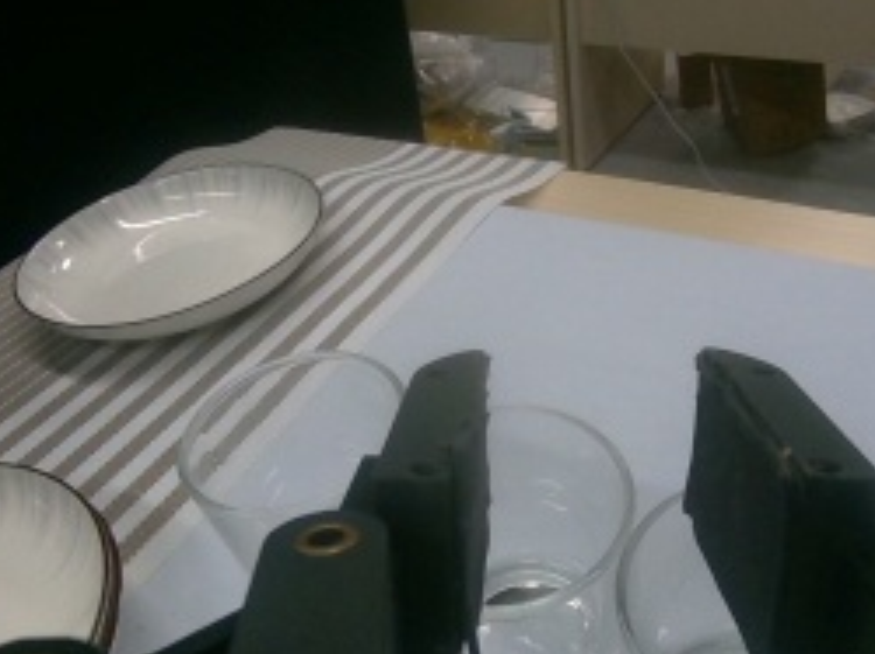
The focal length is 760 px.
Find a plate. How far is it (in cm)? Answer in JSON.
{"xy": [183, 246], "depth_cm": 51.1}
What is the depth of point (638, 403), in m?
0.35
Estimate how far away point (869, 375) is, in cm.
35.2
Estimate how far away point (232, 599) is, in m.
0.29
